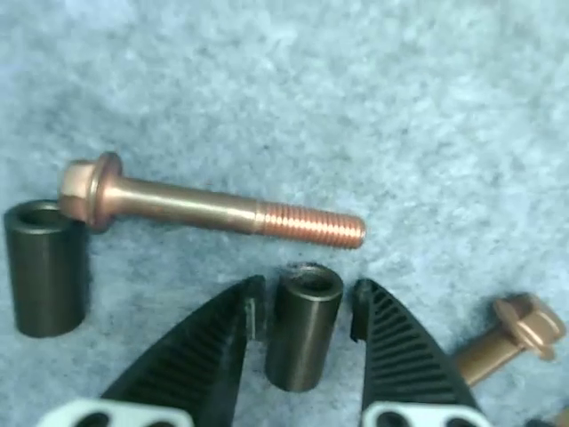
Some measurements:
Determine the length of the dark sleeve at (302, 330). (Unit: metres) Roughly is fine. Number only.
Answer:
0.04
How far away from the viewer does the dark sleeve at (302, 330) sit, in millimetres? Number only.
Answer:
107
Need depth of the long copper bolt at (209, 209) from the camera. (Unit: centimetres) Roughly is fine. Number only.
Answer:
10
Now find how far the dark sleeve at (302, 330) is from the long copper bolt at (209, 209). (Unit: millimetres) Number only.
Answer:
40
